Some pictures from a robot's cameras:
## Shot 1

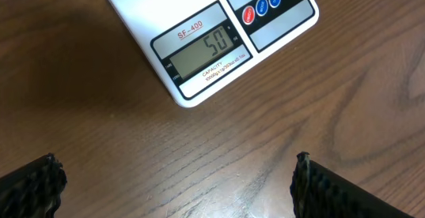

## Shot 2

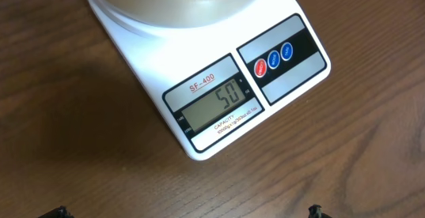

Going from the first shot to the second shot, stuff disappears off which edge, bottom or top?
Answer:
bottom
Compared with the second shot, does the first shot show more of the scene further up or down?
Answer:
down
